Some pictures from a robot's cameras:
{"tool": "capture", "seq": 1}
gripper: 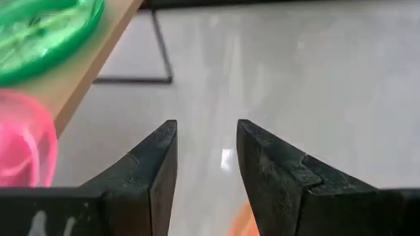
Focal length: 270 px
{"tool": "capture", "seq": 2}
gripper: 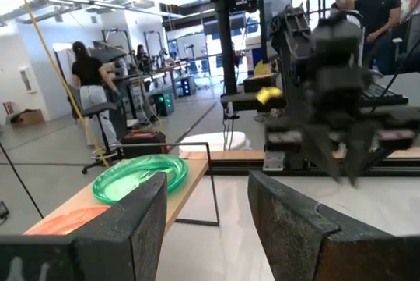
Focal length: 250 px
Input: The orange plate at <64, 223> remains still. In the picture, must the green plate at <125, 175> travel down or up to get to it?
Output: down
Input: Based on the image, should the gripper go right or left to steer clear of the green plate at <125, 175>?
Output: right
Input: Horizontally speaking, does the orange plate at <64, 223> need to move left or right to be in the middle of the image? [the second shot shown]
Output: right
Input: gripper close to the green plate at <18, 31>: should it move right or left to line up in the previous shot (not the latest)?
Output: left
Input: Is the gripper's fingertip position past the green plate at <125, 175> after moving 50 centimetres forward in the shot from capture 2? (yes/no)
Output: Yes
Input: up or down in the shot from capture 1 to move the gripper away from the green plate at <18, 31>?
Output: down
